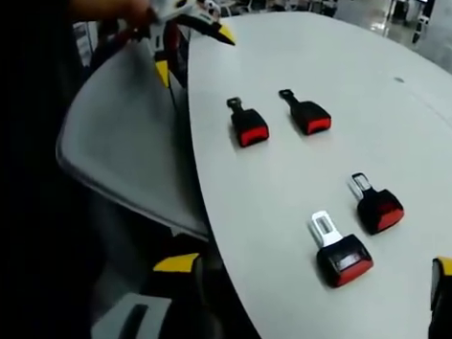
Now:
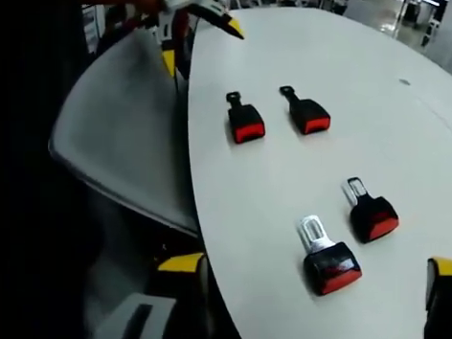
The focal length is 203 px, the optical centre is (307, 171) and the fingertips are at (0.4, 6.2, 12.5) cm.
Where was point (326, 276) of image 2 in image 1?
[339, 268]
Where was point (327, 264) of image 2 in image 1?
[339, 256]
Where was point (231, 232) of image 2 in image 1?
[242, 233]
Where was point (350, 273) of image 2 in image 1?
[362, 263]
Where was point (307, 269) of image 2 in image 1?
[320, 263]
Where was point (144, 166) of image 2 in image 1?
[151, 172]
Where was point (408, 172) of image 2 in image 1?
[409, 166]
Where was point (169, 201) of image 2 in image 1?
[178, 206]
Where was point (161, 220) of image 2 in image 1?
[171, 225]
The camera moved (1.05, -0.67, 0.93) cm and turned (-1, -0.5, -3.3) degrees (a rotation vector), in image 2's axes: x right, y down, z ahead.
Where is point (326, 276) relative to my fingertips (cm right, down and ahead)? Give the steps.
Match in image 1: (339, 268)
Lens distortion: too large to triangulate
Depth by eye ≈ 18.1 cm
Right of the camera ≈ 1.9 cm
Down from the camera ≈ 10.4 cm
Offset = (right, down, depth) - fingertips = (1.9, 10.4, 18.1) - (0.4, 6.2, 12.5) = (1.5, 4.2, 5.6) cm
Between the fingers? no
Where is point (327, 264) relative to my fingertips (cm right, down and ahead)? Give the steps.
Match in image 1: (339, 256)
Lens distortion: too large to triangulate
Depth by eye ≈ 18.9 cm
Right of the camera ≈ 2.0 cm
Down from the camera ≈ 9.4 cm
Offset = (right, down, depth) - fingertips = (2.0, 9.4, 18.9) - (0.4, 6.2, 12.5) = (1.6, 3.2, 6.4) cm
Between the fingers? no
